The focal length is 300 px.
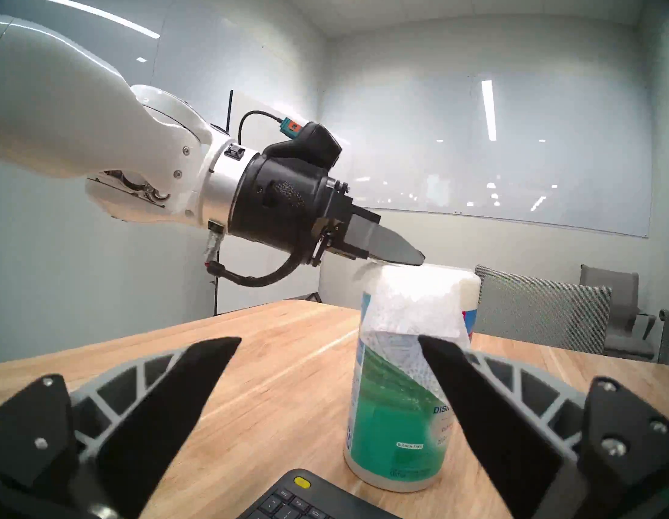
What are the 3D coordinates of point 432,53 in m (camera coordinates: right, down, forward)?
(0.904, -1.884, 2.485)

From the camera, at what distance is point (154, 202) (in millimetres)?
214

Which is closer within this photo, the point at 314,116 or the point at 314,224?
the point at 314,224

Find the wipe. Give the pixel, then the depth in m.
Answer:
(413, 306), 0.221 m

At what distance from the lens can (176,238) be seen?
185.9cm

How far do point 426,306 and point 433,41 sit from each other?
3.161 metres

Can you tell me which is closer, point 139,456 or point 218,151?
point 139,456

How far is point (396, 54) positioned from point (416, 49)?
201 millimetres

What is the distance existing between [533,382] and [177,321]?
2.197 m

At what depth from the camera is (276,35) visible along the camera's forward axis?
235.1 cm

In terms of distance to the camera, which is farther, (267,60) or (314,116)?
(314,116)

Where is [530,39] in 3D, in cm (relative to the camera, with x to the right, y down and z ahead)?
(164.9, -184.2, 206.4)

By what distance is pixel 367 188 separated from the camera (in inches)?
111.57

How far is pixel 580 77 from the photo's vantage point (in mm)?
1904

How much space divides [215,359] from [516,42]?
10.417ft

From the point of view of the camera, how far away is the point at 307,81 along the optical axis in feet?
9.267

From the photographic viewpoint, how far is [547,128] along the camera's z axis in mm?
2078

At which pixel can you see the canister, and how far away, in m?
(397, 423), 0.245 m

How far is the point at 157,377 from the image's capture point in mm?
73
